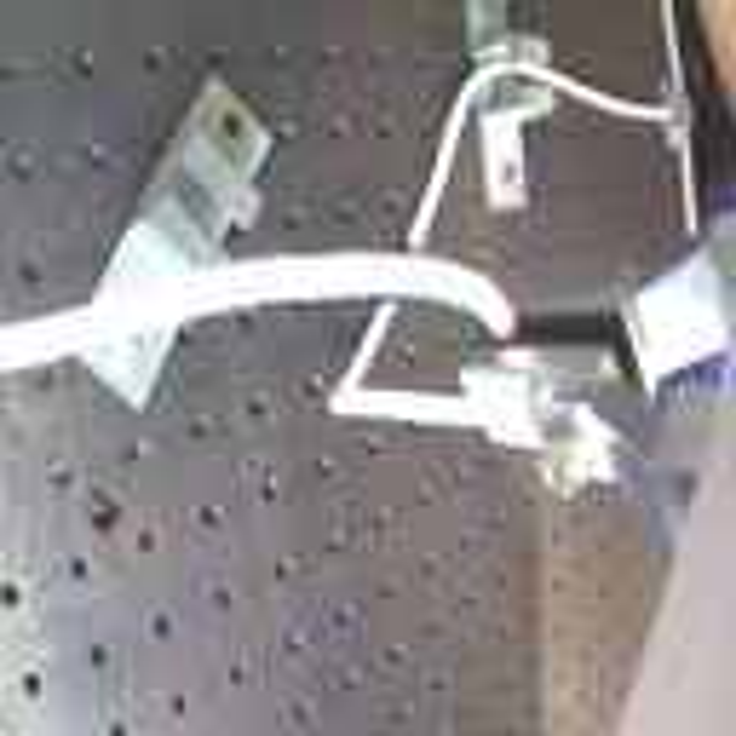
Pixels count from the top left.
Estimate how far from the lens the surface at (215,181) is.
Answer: about 179 mm
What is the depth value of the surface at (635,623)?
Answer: about 407 mm
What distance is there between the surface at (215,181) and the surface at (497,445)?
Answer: about 184 mm
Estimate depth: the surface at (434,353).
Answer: about 276 mm
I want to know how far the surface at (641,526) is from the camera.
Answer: about 404 mm
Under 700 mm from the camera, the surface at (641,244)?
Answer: yep
